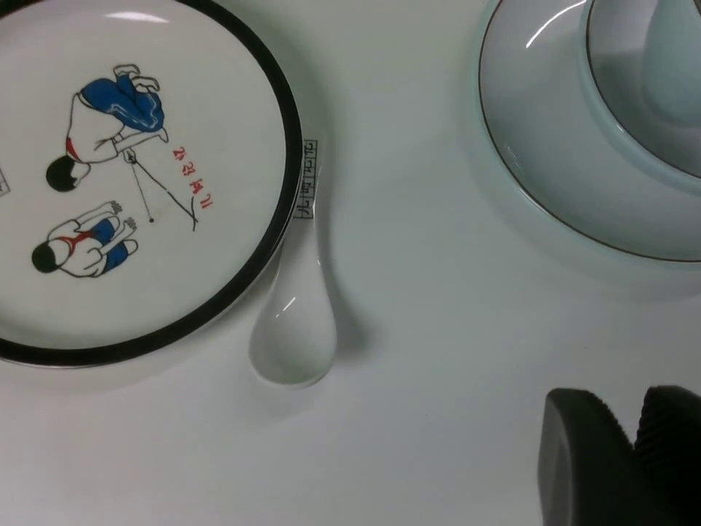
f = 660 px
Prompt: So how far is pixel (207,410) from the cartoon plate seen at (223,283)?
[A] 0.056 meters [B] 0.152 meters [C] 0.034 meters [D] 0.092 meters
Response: A

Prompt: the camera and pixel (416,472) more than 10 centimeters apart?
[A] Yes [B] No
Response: A

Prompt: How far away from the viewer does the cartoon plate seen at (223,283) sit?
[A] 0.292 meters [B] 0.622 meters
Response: A

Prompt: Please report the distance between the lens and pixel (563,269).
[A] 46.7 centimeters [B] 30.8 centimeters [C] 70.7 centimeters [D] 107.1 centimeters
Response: B

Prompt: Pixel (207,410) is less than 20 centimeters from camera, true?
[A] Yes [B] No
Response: B

